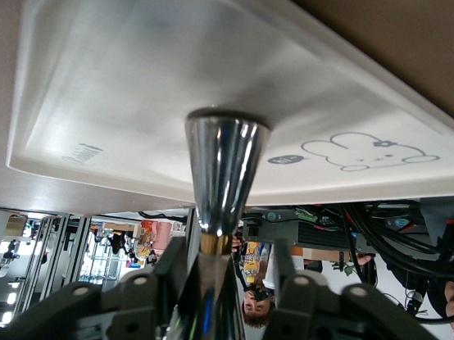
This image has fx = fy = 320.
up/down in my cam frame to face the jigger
Up
